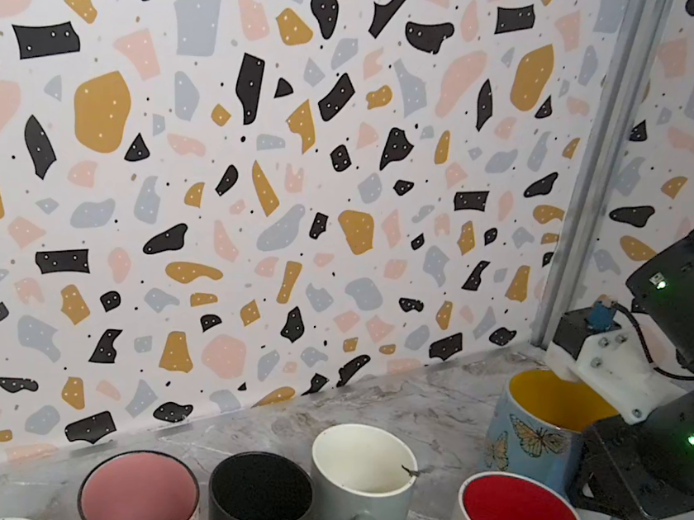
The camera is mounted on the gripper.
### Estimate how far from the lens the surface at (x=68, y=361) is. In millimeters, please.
approx. 536 mm

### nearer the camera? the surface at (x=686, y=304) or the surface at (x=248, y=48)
the surface at (x=686, y=304)

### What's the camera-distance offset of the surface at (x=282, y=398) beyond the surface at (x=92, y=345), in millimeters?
approx. 169 mm

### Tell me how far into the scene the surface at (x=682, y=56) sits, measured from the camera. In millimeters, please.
approx. 793 mm

